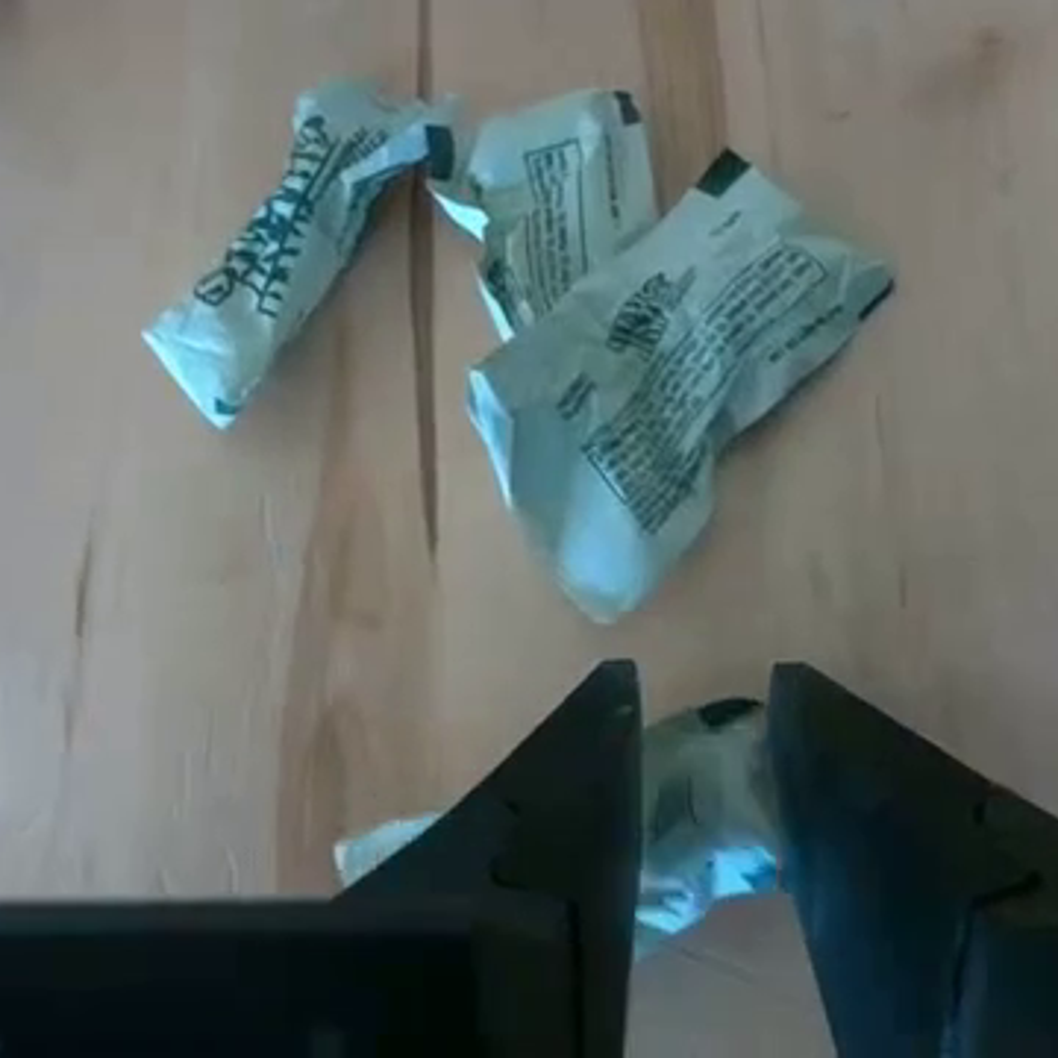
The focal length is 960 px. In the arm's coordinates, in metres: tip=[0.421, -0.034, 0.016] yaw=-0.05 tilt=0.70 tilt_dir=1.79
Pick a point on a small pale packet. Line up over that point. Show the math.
Small pale packet: pixel (548, 195)
Spot straight below the gripper: (708, 703)
Error right in the picture ≈ -0.017 m
Error up in the picture ≈ 0.066 m
Picture right, in the arm's axes = (cos(yaw), sin(yaw)) = (cos(-0.05), sin(-0.05)) = (0.999, -0.050)
Picture up, in the arm's axes = (-sin(yaw), cos(yaw)) = (0.050, 0.999)
Move = error right × picture right + error up × picture up = -0.017 × (0.999, -0.050) + 0.066 × (0.050, 0.999) = (-0.014, 0.067) m
Goal = tip + move = (0.421, -0.034) + (-0.014, 0.067) = (0.407, 0.033) m
Distance to move = √((-0.014)² + 0.067²) = 0.068 m
Lined up before moving (within 0.02 m)? 0.068 ≥ 0.02, so no
